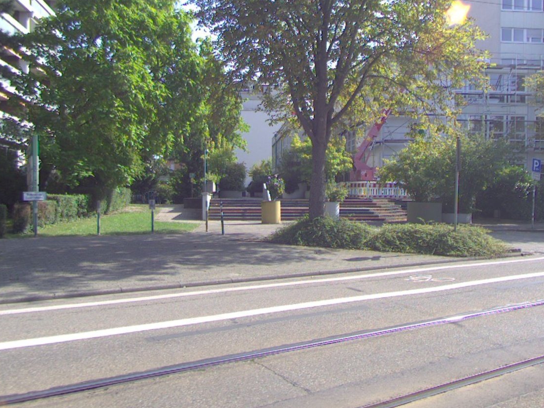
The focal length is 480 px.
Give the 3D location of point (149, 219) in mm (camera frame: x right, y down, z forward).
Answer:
(-4834, 577, 18947)

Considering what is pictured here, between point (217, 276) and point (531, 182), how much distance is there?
23.8m

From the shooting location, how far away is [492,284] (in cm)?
797

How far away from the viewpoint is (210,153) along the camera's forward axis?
3271 cm

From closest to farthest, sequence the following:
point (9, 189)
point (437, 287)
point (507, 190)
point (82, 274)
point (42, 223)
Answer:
point (437, 287), point (82, 274), point (42, 223), point (9, 189), point (507, 190)

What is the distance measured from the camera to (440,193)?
81.3 feet

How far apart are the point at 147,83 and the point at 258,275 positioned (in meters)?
14.0

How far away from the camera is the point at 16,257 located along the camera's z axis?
384 inches

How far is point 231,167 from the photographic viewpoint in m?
32.7

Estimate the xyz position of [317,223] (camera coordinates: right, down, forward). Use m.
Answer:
(1.28, 0.52, 13.85)

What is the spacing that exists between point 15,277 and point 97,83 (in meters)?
13.0

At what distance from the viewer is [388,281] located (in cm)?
837

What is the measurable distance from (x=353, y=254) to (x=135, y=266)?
16.3 feet

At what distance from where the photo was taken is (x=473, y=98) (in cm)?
3888

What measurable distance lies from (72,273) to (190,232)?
20.3 ft

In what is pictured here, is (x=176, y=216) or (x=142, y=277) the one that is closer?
(x=142, y=277)

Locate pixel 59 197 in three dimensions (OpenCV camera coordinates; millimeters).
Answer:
(-8001, -222, 18022)

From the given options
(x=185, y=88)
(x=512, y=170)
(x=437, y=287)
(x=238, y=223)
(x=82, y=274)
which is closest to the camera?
(x=437, y=287)

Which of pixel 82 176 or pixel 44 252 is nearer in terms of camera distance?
pixel 44 252

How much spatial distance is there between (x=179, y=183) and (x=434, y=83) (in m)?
26.6

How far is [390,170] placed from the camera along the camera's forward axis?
23.9 meters

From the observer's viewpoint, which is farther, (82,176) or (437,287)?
(82,176)

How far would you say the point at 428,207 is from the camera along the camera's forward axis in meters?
23.1
